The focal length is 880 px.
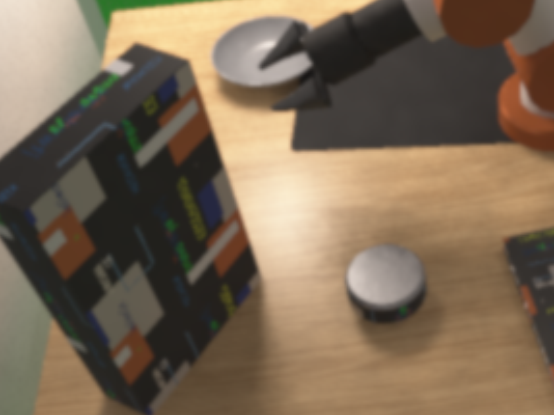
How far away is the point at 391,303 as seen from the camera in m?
0.893

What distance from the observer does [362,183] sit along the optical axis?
3.471ft

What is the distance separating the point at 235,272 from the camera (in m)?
0.941

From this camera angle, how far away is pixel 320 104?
0.953 m

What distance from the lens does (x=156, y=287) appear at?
33.03 inches

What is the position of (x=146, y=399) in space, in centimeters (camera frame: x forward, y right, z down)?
(88.6, -11.8, 18.1)

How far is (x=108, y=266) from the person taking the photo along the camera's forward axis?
77.6 cm

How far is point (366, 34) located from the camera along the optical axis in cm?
91.8

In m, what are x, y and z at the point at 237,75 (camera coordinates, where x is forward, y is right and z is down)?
(1.217, -0.048, -0.177)

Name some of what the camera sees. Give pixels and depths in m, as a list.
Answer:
- can [386,283]: 0.911 m
- box [127,225]: 0.777 m

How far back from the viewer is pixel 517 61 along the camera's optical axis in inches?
38.79
